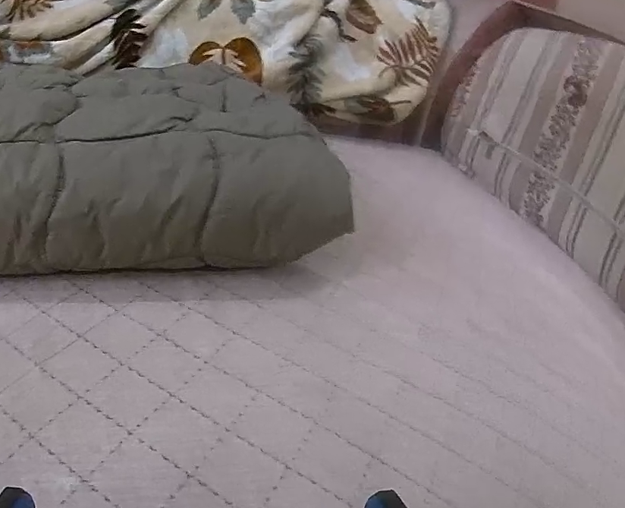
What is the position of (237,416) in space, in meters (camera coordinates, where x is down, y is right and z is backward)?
(0.082, -0.037, -0.223)

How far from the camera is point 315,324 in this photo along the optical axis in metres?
0.307

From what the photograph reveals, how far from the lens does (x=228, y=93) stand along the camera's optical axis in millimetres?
435

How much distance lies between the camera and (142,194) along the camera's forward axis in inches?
10.64

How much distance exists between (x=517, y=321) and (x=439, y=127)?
1.830 feet

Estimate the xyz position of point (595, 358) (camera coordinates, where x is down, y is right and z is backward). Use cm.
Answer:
(7.7, 27.7, -38.3)

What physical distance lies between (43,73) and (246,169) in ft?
0.836

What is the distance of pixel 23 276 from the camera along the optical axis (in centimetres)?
27.4

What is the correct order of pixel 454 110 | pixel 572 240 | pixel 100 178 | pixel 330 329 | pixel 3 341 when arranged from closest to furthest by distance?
pixel 3 341, pixel 100 178, pixel 330 329, pixel 572 240, pixel 454 110

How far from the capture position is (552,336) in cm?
38.8

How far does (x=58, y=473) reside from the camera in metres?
0.163

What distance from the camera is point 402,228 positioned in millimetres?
483

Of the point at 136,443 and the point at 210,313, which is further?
the point at 210,313

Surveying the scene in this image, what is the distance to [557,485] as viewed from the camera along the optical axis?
23.9 cm

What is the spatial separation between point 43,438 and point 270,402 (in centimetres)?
11.9

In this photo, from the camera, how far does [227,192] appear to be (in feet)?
0.958

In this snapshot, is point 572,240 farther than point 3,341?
Yes

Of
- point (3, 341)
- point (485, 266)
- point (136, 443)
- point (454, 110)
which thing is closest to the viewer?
point (136, 443)

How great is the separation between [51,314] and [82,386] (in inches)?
2.59

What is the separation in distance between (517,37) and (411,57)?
215 mm

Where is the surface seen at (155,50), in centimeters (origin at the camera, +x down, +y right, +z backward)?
(-31.4, -21.0, -62.4)

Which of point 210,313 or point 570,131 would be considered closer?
point 210,313

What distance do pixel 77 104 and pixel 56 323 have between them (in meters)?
0.190
